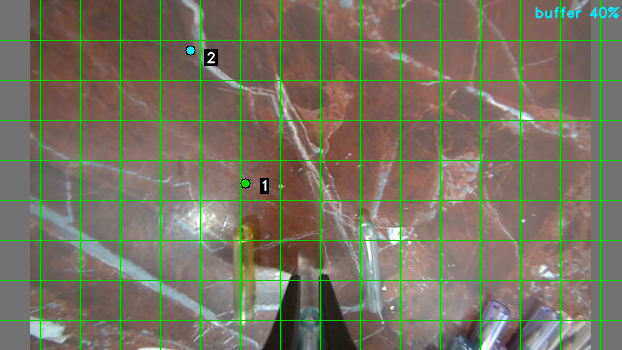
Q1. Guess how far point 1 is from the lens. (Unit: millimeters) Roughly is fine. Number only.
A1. 87

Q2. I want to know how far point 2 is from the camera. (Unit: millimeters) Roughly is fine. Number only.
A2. 72

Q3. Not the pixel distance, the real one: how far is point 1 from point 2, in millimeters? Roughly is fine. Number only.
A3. 51

